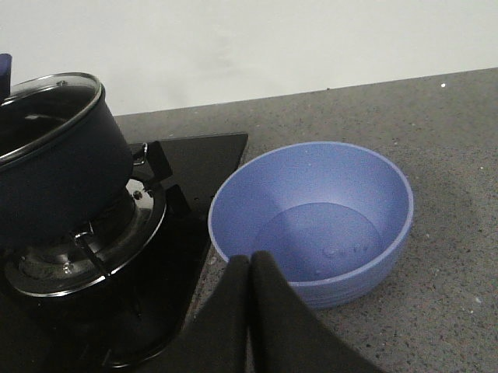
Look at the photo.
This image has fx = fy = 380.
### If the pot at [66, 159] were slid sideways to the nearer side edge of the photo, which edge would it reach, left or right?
left

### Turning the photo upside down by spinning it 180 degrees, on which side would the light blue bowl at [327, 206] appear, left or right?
left

